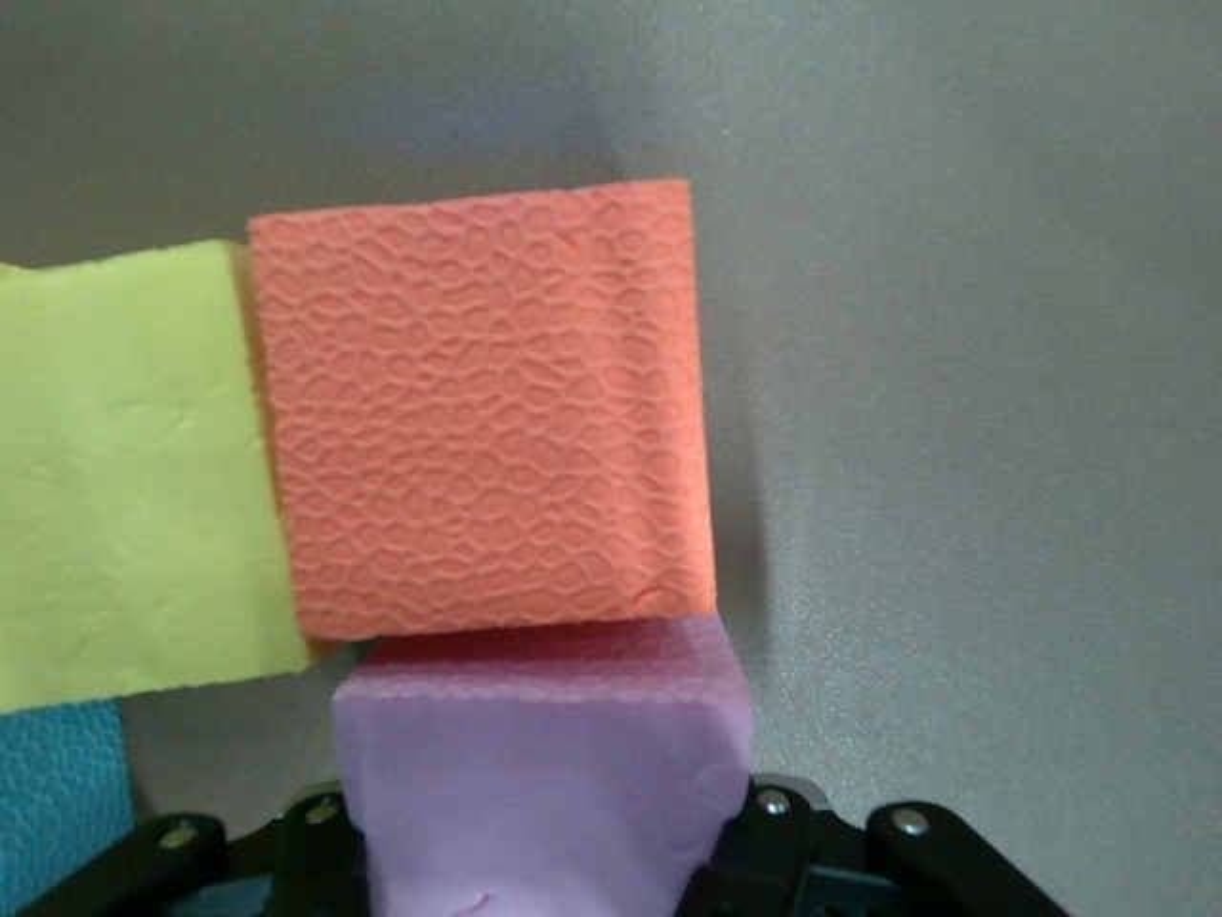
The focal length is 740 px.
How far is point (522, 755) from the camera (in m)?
0.10
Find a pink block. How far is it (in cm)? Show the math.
Pixel: (545, 763)
Edge pixels: (344, 791), (752, 760)
Size in pixels = sqrt((752 - 344)^2 + (791 - 760)^2) = 409 px
True size ≈ 5.8 cm
Depth = focal length * true size / size in pixels = 740 * 5.8 / 409 = 10.5 cm
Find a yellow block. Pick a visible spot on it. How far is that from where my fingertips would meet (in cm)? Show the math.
Where the fingertips would meet: pixel (566, 730), depth ≈ 16.4 cm
Yellow block: pixel (117, 478), depth ≈ 10.7 cm
Forward = object depth - fingertip depth = 10.7 - 16.4 = -5.7 cm
Right of the fingertips ≈ -6.2 cm
Down from the fingertips ≈ -5.7 cm
Straight-line distance = sqrt(forward^2 + right^2 + down^2) = sqrt((-5.7)^2 + (-6.2)^2 + (-5.7)^2) = 10.2 cm
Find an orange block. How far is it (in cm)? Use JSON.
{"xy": [478, 411], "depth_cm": 10.1}
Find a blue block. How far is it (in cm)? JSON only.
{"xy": [54, 803], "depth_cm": 14.8}
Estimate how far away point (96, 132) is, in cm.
15.8
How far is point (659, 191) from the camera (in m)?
0.10
